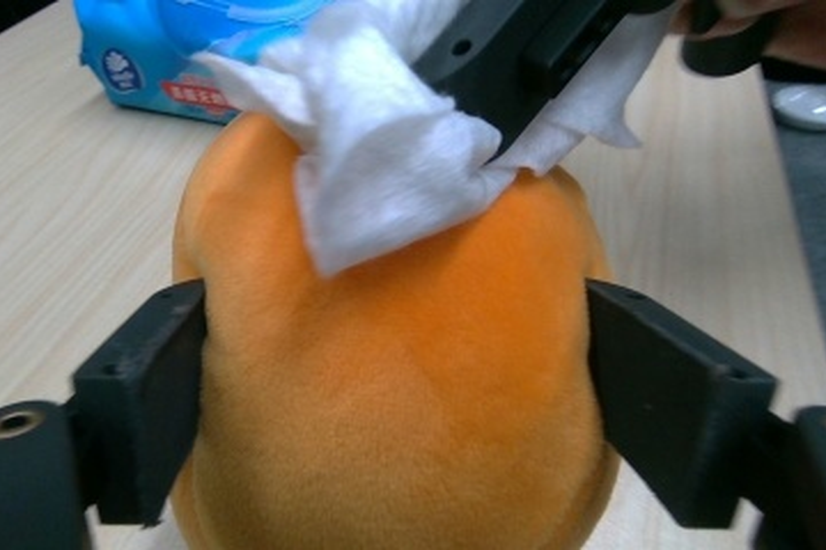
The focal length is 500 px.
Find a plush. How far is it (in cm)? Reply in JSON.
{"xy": [400, 422], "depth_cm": 7.7}
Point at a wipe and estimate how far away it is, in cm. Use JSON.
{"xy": [398, 177], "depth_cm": 6.7}
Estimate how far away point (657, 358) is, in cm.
7.4
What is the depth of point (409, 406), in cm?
7.7
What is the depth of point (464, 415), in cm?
7.7
